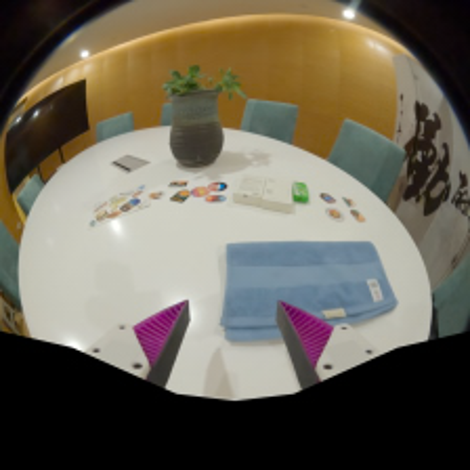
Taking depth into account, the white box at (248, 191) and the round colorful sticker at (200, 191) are 14.4 centimeters apart.
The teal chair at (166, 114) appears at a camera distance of 152.6 centimeters.
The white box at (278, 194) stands 2.9 centimeters high.
